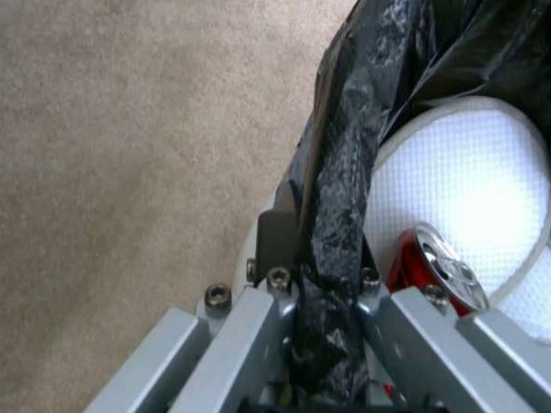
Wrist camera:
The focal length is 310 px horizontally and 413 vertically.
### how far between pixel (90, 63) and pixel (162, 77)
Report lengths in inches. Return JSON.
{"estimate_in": 3.6}

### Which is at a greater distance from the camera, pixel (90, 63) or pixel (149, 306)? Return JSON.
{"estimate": "pixel (90, 63)"}

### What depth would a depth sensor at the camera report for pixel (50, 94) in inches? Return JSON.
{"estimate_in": 15.1}

